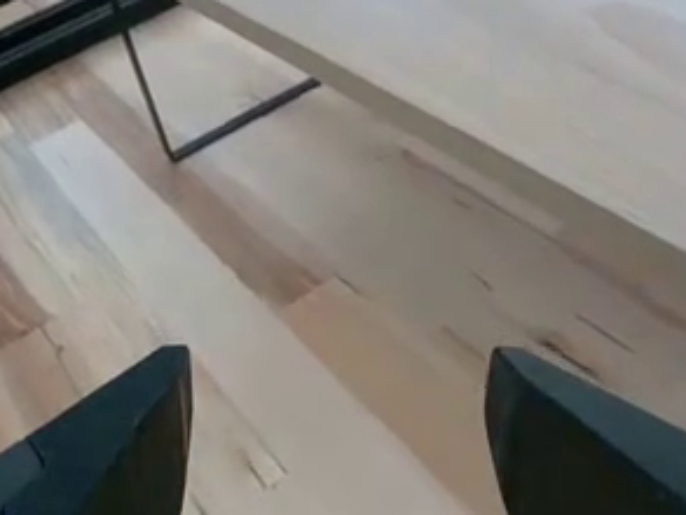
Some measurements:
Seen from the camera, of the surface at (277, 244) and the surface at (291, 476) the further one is the surface at (277, 244).
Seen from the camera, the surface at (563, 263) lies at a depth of 37.6 centimetres.
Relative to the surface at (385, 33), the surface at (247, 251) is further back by 15.9 centimetres.
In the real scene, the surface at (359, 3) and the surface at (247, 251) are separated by 17.5 centimetres, point to point.
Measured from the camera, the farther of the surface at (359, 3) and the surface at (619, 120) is the surface at (359, 3).
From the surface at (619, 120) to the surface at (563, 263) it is 18.0 centimetres.
